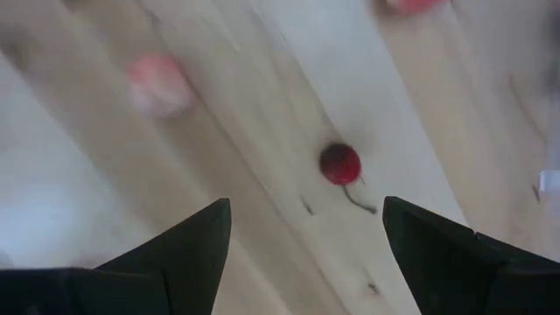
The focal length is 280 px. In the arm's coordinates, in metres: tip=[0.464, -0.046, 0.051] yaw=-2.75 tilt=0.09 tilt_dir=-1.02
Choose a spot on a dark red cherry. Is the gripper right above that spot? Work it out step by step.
Dark red cherry: at (340, 164)
Spot straight below the gripper: (300, 163)
Offset right in the picture: about 0.020 m
Offset up in the picture: about 0.005 m
Picture right, in the arm's axes = (cos(yaw), sin(yaw)) = (cos(-2.75), sin(-2.75)) = (-0.924, -0.382)
Picture up, in the arm's axes = (-sin(yaw), cos(yaw)) = (0.382, -0.924)
Move = offset right * picture right + offset up * picture up = 0.020 * (-0.924, -0.382) + 0.005 * (0.382, -0.924) = (-0.017, -0.012) m
Target = tip + move = (0.464, -0.046) + (-0.017, -0.012) = (0.447, -0.058) m
Distance to move = sqrt((-0.017)^2 + (-0.012)^2) = 0.021 m
Lined up (within 0.02 m)? 0.021 >= 0.02, so no
